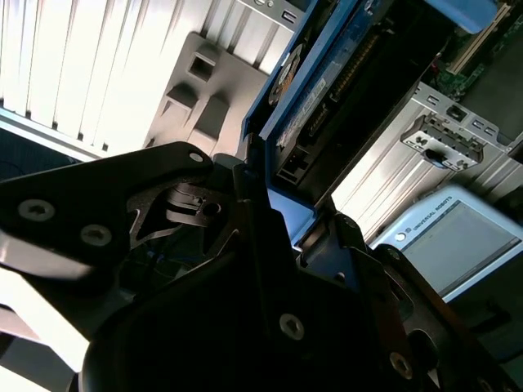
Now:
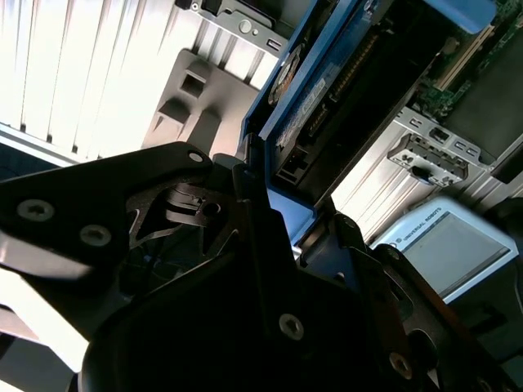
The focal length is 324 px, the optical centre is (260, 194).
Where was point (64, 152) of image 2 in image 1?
[69, 139]
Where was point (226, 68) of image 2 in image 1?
[235, 51]
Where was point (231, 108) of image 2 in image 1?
[240, 93]
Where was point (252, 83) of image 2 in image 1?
[261, 67]
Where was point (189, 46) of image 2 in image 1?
[198, 29]
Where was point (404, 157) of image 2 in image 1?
[418, 139]
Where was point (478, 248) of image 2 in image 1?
[488, 239]
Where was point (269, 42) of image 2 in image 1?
[284, 14]
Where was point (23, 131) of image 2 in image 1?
[28, 117]
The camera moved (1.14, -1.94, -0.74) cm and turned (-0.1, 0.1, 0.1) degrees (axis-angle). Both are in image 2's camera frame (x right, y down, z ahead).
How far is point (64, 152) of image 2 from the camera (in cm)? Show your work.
Same point in image 1: (69, 139)
Lens distortion: small
Without the rotation = (69, 139) rotated by (0.1, -0.1, -0.1) degrees = (68, 139)
Parallax in y = 139 - 152 = -13 px
Pixels from centre = 139 - 194 = -55 px
Depth = (focal length * move down - pixels from centre * move ahead) / parallax = (324 * (-1.94) - (-55) * (-0.74)) / (-13) = (-628.56 - 40.7) / (-13) = -669.26 / (-13) = 51.5 cm
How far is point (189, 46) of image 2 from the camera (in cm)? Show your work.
Same point in image 1: (198, 29)
Lens distortion: small
Without the rotation = (198, 29) rotated by (0.1, -0.1, -0.1) degrees = (197, 28)
Parallax in y = 28 - 46 = -18 px
Pixels from centre = 28 - 194 = -166 px
Depth = (focal length * move down - pixels from centre * move ahead) / parallax = (324 * (-1.94) - (-166) * (-0.74)) / (-18) = (-628.56 - 122.84) / (-18) = -751.4 / (-18) = 41.7 cm
